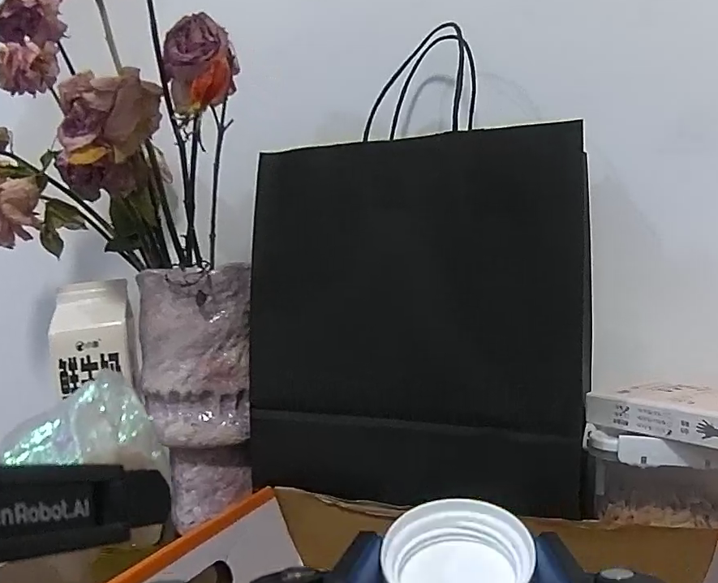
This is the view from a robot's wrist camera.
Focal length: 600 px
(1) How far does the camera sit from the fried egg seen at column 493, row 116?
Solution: Not in this picture
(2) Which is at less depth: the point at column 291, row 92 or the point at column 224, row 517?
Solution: The point at column 224, row 517
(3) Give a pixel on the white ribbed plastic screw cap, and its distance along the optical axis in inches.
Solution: column 457, row 571, 5.0 in
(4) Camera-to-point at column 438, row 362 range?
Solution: 15.5 in
